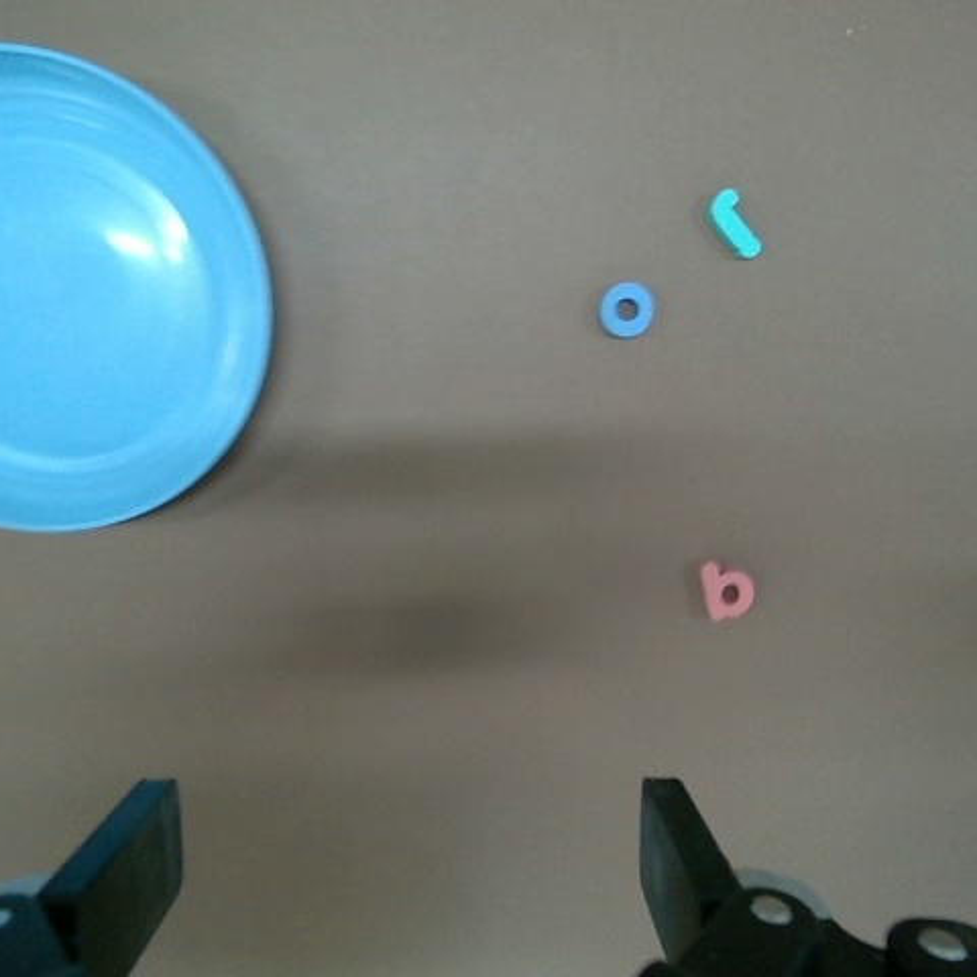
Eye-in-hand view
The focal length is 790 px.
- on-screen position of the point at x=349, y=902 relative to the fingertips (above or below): below
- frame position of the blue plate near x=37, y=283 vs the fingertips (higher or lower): higher
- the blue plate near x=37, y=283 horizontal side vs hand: left
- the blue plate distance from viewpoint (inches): 13.6
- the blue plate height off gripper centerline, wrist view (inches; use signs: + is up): 5.5
